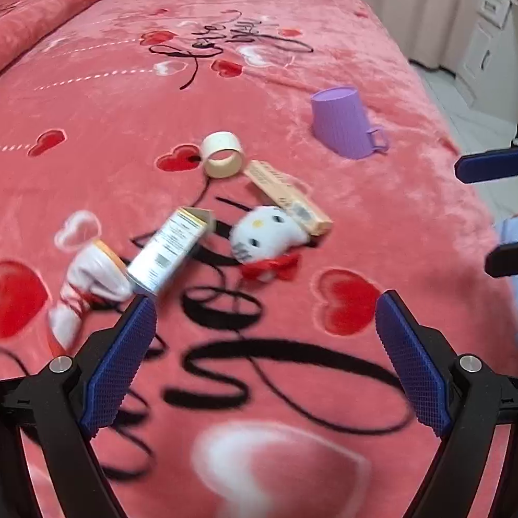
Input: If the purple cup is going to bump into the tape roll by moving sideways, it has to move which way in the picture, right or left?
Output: Left
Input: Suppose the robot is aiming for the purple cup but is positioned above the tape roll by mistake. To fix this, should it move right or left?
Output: Right
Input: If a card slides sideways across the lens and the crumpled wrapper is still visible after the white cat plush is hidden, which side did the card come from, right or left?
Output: Right
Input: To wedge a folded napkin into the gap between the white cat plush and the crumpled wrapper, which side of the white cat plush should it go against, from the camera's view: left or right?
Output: Left
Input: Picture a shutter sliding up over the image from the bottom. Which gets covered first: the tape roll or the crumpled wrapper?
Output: The crumpled wrapper
